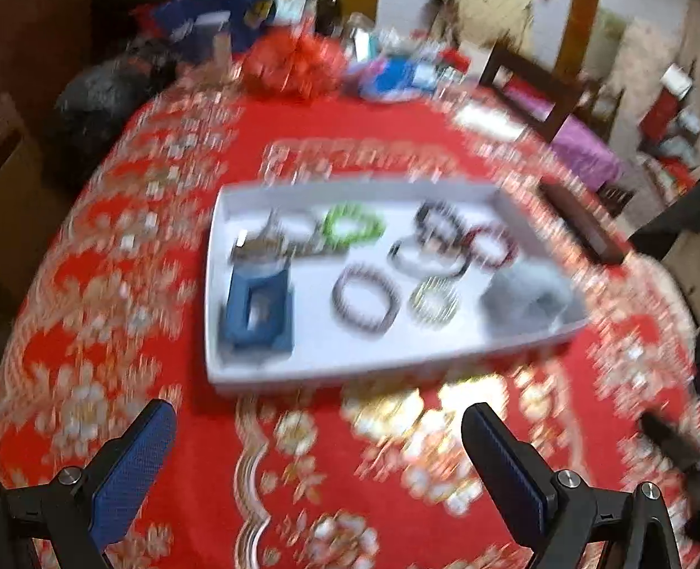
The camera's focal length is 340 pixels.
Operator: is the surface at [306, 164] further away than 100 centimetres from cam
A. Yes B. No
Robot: B.
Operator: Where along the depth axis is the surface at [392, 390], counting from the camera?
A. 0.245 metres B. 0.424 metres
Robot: A.
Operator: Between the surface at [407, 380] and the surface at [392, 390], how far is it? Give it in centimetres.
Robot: 1.5 centimetres
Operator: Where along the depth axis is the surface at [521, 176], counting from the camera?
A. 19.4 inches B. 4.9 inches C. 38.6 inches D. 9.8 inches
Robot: A.
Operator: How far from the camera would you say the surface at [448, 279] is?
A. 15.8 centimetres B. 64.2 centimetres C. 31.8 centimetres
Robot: C.
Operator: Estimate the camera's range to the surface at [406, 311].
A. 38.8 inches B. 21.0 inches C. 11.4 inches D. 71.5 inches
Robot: C.
